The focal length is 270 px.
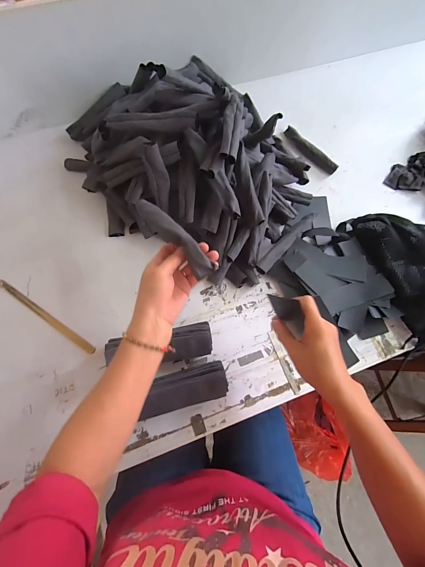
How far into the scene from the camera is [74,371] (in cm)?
50.9

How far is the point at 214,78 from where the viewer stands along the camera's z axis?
73.6 cm

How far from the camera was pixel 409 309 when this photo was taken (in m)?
0.521

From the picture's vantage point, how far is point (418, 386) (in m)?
1.249

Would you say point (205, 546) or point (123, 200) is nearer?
point (205, 546)

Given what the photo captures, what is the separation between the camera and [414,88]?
834 mm

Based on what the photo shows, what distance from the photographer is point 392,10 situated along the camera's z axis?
1.065m

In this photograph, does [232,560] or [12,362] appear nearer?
[232,560]

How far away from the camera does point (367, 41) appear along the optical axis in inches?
44.97

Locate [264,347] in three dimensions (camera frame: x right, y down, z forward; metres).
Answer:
(0.104, 0.127, 0.528)

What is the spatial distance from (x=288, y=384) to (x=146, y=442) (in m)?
0.276

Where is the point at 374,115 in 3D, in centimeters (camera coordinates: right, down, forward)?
(47.7, -49.2, 77.9)

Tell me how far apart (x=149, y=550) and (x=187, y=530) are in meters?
0.045

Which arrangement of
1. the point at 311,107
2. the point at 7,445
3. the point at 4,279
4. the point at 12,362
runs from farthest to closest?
the point at 311,107
the point at 4,279
the point at 12,362
the point at 7,445

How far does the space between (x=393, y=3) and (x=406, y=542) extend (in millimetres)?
1666

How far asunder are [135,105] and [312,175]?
45.0 centimetres

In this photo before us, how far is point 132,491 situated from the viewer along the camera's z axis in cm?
51.5

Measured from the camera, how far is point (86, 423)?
314 millimetres

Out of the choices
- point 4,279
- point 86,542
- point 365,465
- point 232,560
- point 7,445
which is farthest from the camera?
point 4,279

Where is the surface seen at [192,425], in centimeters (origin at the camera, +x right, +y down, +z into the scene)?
(-3.7, 25.4, 47.7)

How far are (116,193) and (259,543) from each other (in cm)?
61.8

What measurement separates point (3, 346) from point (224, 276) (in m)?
0.462

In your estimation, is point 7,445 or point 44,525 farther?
point 7,445
